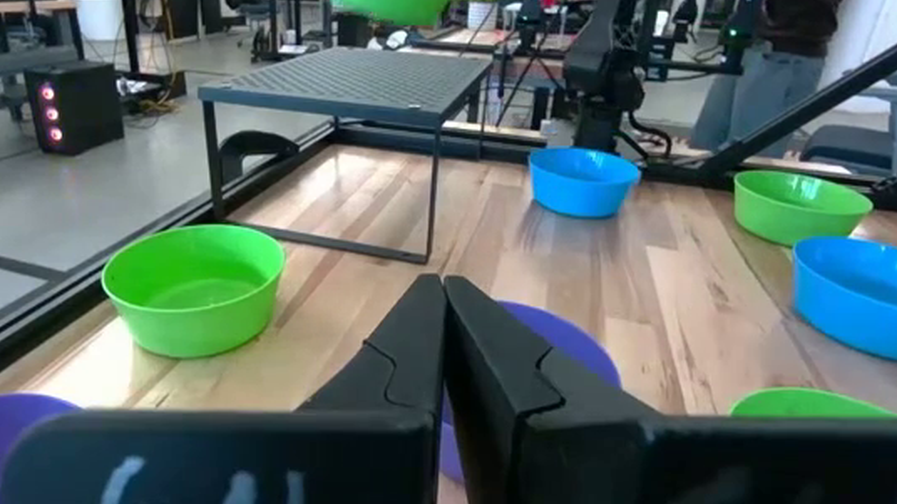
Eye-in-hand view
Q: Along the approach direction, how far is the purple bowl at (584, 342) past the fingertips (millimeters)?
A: 167 mm.
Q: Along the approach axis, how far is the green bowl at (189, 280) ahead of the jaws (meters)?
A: 0.278 m.
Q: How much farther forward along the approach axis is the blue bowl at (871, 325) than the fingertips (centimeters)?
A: 22.6 cm.
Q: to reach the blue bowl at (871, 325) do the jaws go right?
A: Yes.
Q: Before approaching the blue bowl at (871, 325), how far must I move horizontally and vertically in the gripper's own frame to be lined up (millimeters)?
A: Right by 314 mm and down by 145 mm.
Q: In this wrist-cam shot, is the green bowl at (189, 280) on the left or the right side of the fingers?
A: Left.
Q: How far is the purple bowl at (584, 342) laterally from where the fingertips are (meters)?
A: Right by 0.094 m.
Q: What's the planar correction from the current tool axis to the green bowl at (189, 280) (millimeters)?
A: Left by 174 mm and down by 138 mm.
